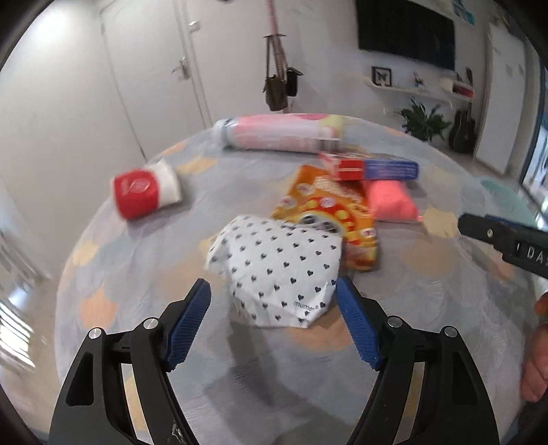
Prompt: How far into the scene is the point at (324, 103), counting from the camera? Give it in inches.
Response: 58.4 in

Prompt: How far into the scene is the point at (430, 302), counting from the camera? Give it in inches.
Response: 4.4 in

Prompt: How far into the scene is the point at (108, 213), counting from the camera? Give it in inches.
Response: 8.7 in

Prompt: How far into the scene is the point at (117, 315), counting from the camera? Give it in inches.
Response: 4.9 in

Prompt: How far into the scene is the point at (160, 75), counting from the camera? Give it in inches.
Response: 47.4 in

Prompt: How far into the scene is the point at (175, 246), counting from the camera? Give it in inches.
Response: 6.6 in

